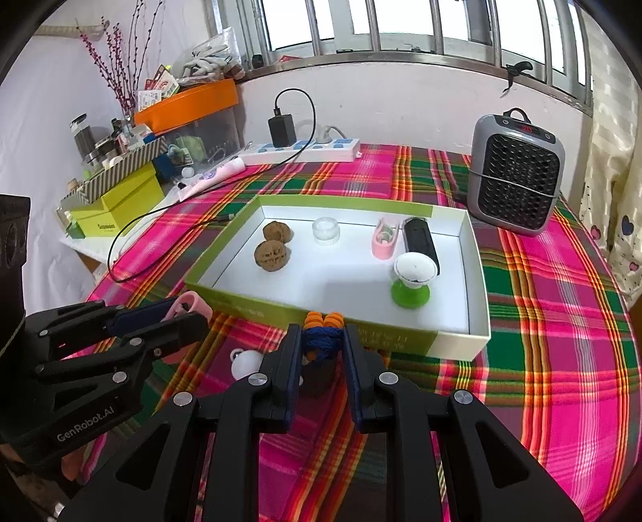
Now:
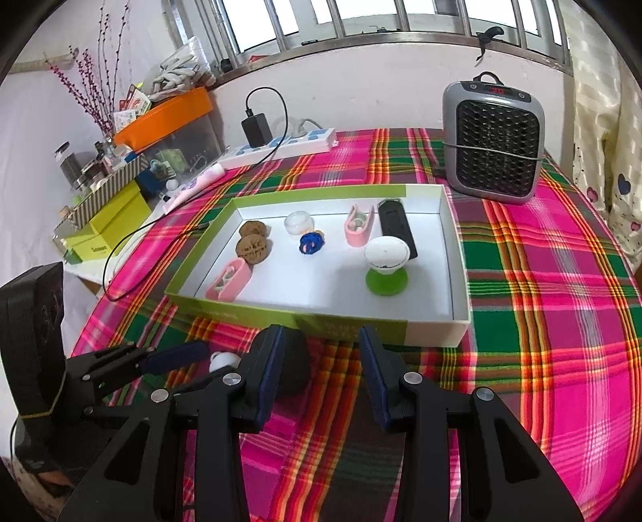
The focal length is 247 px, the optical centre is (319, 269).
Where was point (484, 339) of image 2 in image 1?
[494, 357]
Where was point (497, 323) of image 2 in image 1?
[506, 343]
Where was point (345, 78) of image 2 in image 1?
[374, 92]
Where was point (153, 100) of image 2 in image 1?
[181, 85]
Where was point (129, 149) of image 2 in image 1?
[149, 130]
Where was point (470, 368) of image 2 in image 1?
[482, 381]
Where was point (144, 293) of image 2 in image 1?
[153, 278]
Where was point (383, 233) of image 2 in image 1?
[410, 249]
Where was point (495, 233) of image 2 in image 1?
[508, 261]
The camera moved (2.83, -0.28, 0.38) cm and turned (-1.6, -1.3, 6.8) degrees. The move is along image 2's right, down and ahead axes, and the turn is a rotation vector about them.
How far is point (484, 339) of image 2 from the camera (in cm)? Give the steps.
In image 1: (494, 357)
Lens distortion: too large to triangulate
Estimated depth ≈ 13.7 cm
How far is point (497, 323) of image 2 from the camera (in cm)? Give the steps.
In image 1: (506, 343)
Lens distortion: too large to triangulate
Estimated depth ≈ 14.1 cm
